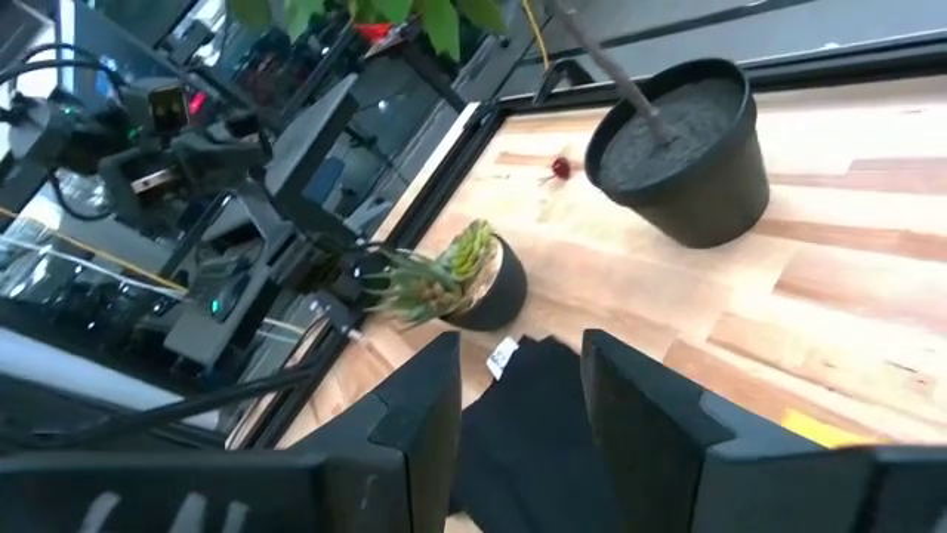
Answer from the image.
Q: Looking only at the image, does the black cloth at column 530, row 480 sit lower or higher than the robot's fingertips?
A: Lower
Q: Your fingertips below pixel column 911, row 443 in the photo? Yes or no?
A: No
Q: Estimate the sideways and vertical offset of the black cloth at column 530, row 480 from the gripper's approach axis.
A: 0.9 inches to the right, then 8.4 inches down
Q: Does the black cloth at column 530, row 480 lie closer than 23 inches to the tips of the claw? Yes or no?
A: Yes
